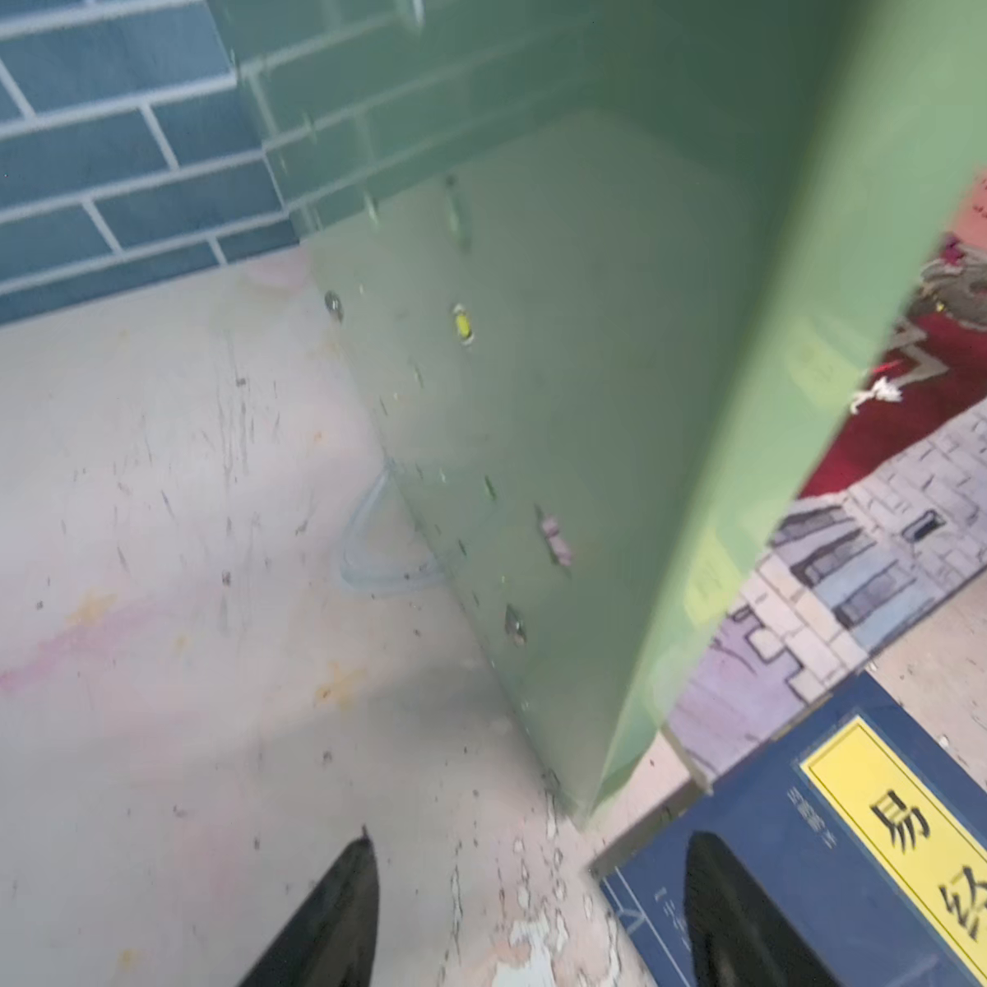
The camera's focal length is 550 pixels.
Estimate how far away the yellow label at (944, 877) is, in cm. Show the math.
Actual size ≈ 3.0 cm
Edges: (915, 905), (980, 845)
Apparent size = √((980 − 915)² + (905 − 845)²) = 88 px
Depth = focal length × actual size / apparent size = 550 × 3.0 / 88 = 18.8 cm
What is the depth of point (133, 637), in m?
0.266
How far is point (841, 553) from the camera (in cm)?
12.5
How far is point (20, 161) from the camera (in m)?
0.353
